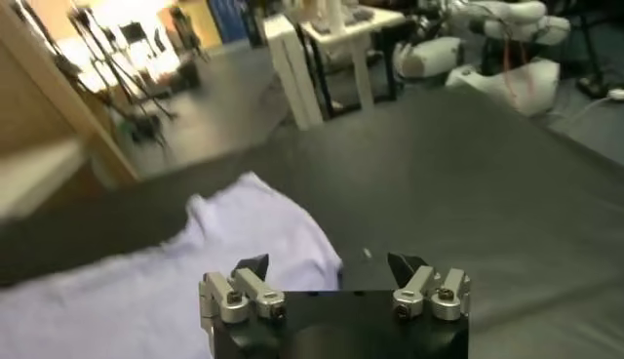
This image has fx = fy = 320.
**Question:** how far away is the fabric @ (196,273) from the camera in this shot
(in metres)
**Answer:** 0.485 m

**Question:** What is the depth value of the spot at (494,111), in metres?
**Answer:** 0.587 m

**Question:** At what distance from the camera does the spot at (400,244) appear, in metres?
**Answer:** 0.404 m

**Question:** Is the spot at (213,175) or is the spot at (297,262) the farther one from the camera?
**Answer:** the spot at (213,175)

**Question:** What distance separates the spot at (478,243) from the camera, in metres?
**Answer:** 0.366 m

